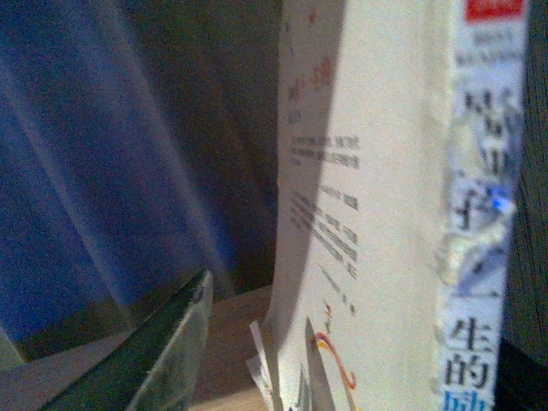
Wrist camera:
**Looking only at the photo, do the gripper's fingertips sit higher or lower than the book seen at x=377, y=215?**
lower

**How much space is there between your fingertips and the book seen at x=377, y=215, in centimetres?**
4.0

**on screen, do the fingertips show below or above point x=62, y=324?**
above

